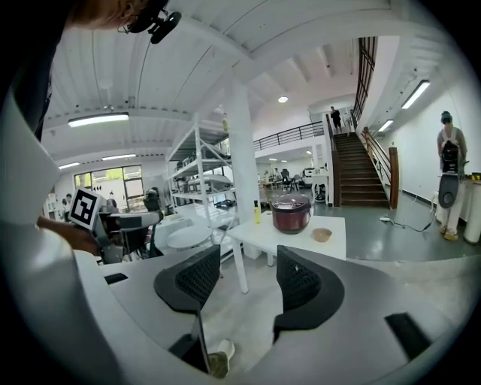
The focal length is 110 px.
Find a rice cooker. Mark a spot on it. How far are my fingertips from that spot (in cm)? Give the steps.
Where the fingertips would meet: pixel (239, 244), depth ≈ 10.7 cm
Rice cooker: pixel (291, 213), depth ≈ 63.7 cm
Forward = object depth − fingertip depth = 63.7 − 10.7 = 53.0 cm
Right of the fingertips ≈ 27.2 cm
Down from the fingertips ≈ 8.2 cm
Straight-line distance = √(forward² + right² + down²) = √(53.0² + 27.2² + 8.2²) = 60.1 cm
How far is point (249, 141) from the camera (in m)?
1.43
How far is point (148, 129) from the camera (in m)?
2.35
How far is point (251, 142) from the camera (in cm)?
145.6
